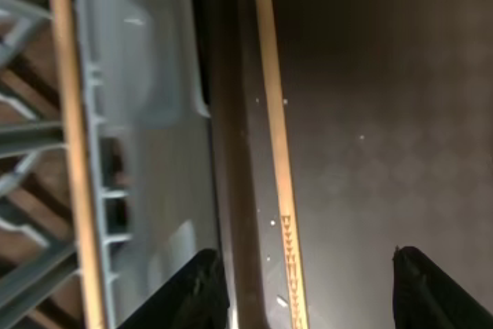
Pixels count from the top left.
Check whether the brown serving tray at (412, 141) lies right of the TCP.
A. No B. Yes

B

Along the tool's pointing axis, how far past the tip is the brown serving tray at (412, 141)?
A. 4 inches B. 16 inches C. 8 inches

A

